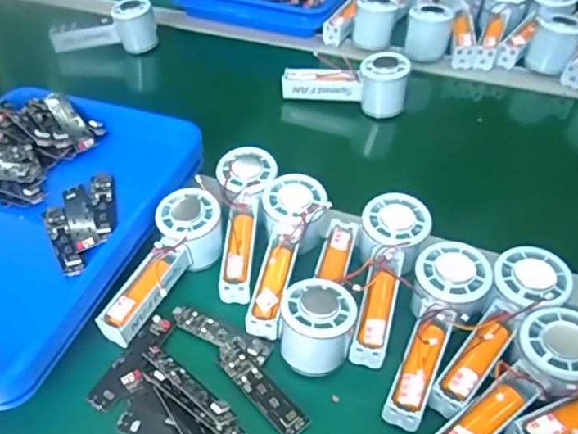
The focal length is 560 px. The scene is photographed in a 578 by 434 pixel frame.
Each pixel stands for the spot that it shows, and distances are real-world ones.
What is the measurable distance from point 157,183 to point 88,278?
123mm

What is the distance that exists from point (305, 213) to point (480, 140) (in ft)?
1.537

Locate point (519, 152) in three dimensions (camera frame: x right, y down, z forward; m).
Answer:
(0.331, -0.091, 0.853)

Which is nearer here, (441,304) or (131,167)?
(441,304)

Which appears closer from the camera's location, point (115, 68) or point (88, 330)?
point (88, 330)

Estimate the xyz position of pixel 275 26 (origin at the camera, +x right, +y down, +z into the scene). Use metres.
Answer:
(-0.022, -0.278, 0.843)

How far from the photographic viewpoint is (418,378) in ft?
1.370

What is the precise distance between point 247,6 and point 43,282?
53.1cm

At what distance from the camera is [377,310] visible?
46.6cm

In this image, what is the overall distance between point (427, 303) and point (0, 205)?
16.18 inches

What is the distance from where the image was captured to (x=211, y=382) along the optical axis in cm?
43.8

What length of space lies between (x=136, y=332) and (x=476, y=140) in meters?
0.618

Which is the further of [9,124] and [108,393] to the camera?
[9,124]

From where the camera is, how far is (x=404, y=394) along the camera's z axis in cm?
40.9

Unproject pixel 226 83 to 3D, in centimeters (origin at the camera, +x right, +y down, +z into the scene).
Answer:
(-10.7, -22.5, 95.1)

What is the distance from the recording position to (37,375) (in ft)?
1.315

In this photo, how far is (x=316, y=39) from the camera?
0.844 m

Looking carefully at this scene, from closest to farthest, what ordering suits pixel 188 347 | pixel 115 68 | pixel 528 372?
pixel 528 372 → pixel 188 347 → pixel 115 68

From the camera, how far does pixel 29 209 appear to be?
52.1 cm

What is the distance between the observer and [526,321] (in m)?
0.433

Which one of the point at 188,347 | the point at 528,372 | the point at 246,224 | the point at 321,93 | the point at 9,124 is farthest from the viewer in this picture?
the point at 321,93

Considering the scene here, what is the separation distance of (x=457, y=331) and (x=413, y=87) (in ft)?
1.582

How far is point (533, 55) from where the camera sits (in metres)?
0.772
